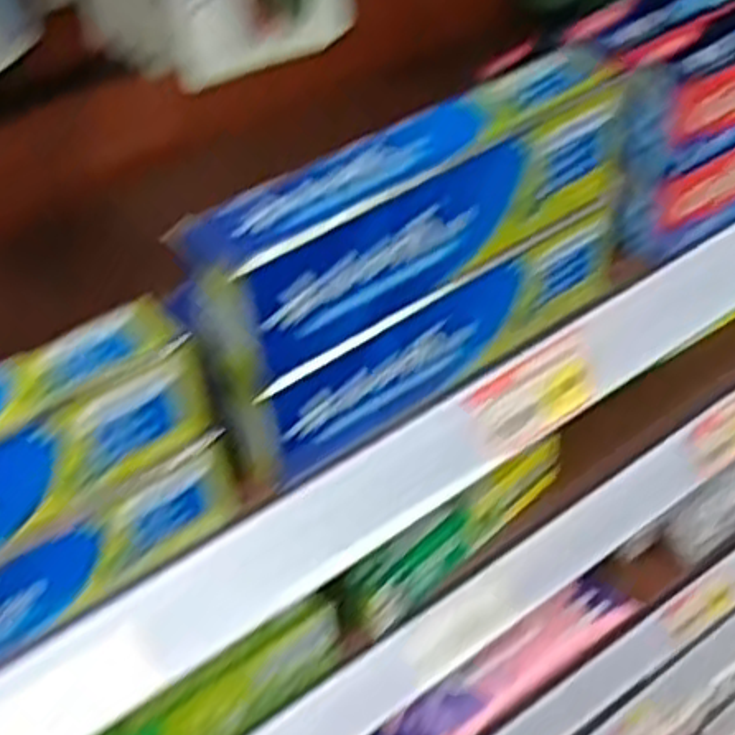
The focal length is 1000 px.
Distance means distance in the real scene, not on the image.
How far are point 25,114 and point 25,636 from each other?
0.344m

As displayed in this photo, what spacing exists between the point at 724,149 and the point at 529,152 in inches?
5.39

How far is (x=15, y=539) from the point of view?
333 mm

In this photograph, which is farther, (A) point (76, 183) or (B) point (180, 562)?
(A) point (76, 183)

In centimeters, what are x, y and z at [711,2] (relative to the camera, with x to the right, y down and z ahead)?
(16.6, -17.5, 49.7)

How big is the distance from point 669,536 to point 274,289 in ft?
1.671

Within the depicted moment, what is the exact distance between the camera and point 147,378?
34.0 centimetres

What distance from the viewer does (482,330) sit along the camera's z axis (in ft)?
1.427

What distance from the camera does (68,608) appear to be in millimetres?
361

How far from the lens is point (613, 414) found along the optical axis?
61.2 centimetres

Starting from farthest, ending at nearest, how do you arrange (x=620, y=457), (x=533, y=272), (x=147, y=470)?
(x=620, y=457) → (x=533, y=272) → (x=147, y=470)

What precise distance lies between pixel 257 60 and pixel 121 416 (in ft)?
0.561

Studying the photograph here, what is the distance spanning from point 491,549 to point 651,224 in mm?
199

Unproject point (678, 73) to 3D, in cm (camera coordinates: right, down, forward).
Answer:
(13.9, -13.1, 45.7)

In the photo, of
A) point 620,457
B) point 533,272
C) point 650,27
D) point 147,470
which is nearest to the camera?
point 147,470

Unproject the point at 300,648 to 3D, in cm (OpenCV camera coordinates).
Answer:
(-3.3, 13.9, 48.4)

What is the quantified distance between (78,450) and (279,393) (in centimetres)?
8.1

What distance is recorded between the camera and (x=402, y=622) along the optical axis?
0.530 metres

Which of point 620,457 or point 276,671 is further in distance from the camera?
point 620,457

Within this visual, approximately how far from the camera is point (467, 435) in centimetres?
44.5

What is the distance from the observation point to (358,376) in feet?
1.334

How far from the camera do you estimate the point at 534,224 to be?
42.7 cm

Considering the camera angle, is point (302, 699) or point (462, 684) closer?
point (302, 699)
